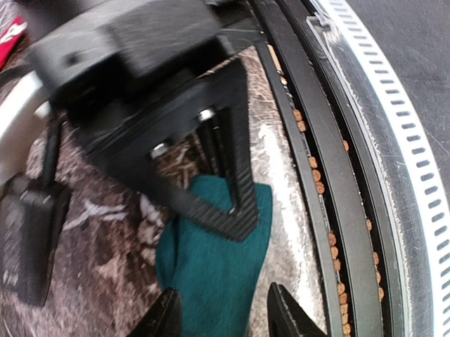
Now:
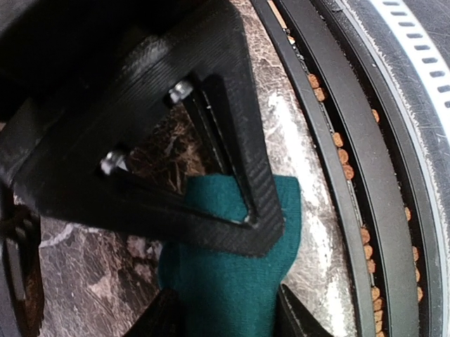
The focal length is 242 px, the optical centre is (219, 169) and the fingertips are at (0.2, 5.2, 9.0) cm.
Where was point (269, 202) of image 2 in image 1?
[249, 199]
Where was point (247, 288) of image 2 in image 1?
[229, 264]
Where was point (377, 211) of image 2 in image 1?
[342, 219]
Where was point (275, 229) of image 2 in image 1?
[251, 220]
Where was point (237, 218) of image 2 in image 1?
[225, 209]
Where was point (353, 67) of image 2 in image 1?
[331, 106]
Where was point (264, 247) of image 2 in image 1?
[243, 233]
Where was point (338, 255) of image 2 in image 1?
[309, 251]
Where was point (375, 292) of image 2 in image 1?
[340, 287]
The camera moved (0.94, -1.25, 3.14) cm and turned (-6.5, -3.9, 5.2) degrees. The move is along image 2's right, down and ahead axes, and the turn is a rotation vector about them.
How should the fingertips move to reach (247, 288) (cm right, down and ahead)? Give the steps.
Same point in image 1: (229, 264)
Lens distortion: too large to triangulate
Depth by eye ≈ 8.0 cm
Right of the camera ≈ 1.0 cm
Down from the camera ≈ 4.3 cm
From the fingertips = (right, down, depth) − fingertips = (1.0, 4.3, 8.0) − (0.2, 5.2, 9.0) = (0.8, -0.9, -1.0) cm
If I closed now, would that point be between the fingertips? maybe
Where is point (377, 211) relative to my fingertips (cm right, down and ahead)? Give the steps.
Same point in image 1: (342, 219)
Lens distortion: large, but it has little effect on this depth
Without the rotation = (342, 219) rotated by (6.5, 3.9, -5.2) degrees = (364, 180)
Shift in y = 180 − 211 = -31 px
Pixels from centre = 180 − 169 = 11 px
Depth = (focal length × move down − pixels from centre × move ahead) / shift = (242 × (-1.25) − 11 × 3.14) / (-31) = (-302.5 − 34.54) / (-31) = -337.04 / (-31) = 10.9 cm
Right of the camera ≈ 8.5 cm
Down from the camera ≈ 2.2 cm
From the fingertips = (right, down, depth) − fingertips = (8.5, 2.2, 10.9) − (0.2, 5.2, 9.0) = (8.3, -3.0, 1.9) cm
If I closed now, would that point be between the fingertips? no
